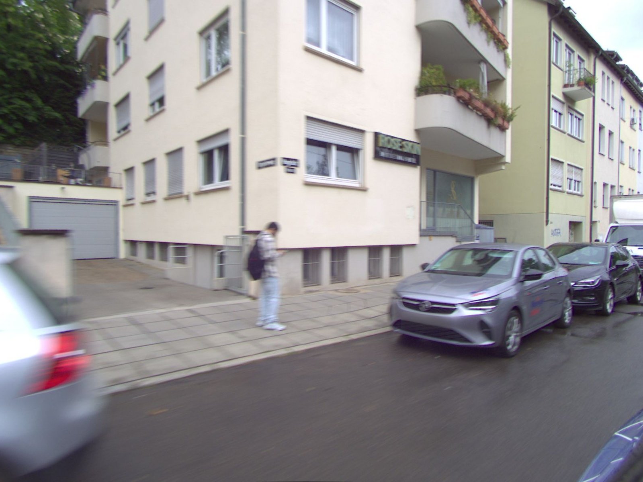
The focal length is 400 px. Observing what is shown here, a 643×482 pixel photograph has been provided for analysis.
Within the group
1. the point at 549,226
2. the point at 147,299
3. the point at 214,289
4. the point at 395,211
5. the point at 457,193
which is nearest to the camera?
the point at 147,299

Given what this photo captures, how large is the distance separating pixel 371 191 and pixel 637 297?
6.90 m

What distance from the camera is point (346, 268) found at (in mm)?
10219

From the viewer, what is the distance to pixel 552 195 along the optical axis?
758 inches

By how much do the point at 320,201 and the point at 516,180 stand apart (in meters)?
14.3

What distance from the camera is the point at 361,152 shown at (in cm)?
1039

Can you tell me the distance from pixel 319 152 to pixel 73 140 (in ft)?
75.0

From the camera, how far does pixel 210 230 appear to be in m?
10.9

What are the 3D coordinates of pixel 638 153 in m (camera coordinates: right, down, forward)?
(24.65, -6.55, 31.93)

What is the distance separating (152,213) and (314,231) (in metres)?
7.82

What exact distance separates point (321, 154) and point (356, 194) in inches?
52.1

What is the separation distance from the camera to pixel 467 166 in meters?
16.3

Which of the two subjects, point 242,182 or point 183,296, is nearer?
point 183,296

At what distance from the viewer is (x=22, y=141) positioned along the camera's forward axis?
2226 cm

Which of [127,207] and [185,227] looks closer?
[185,227]

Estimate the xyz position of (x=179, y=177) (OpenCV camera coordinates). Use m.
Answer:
(-4.58, -1.96, 12.64)

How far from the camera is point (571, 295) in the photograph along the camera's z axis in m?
7.20

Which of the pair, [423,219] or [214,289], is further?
[423,219]

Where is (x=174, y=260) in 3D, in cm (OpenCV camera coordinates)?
(-495, 63, 1323)

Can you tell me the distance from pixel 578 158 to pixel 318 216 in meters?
18.9

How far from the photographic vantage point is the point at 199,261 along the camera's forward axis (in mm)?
11948

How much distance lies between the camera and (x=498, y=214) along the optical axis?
2049 cm

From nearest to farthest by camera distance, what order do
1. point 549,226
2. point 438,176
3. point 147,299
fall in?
point 147,299 < point 438,176 < point 549,226
